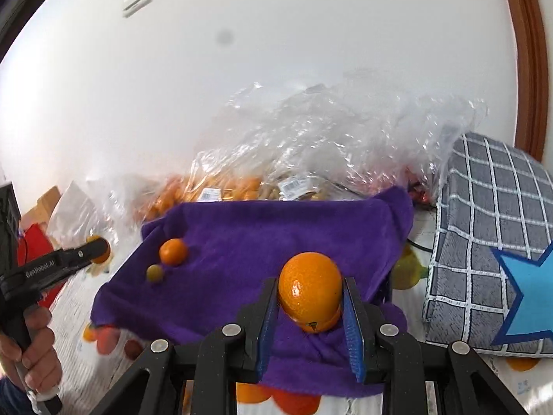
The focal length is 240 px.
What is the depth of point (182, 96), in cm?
40.6
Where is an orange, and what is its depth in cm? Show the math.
Pixel: (310, 281)
Opposite edges: (278, 291), (341, 293)
Size in pixels = √((341 - 278)² + (293 - 291)²) = 63 px
Physical size ≈ 2.9 cm
Depth = focal length · physical size / size in pixels = 240 · 2.9 / 63 = 11.0 cm
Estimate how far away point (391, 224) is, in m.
0.252
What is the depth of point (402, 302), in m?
0.212
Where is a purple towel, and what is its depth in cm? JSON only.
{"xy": [239, 243], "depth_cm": 31.3}
